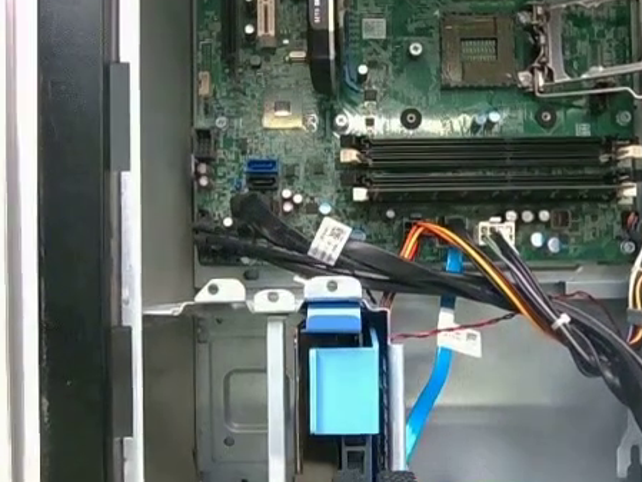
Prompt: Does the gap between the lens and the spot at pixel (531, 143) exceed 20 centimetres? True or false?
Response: true

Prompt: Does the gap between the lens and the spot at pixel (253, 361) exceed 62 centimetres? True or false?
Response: false

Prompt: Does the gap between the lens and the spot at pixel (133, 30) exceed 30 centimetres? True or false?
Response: false

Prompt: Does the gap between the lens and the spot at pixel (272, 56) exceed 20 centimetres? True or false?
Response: true

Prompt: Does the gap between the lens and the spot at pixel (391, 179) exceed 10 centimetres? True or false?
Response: true

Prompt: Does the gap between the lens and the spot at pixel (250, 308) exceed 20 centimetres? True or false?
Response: false

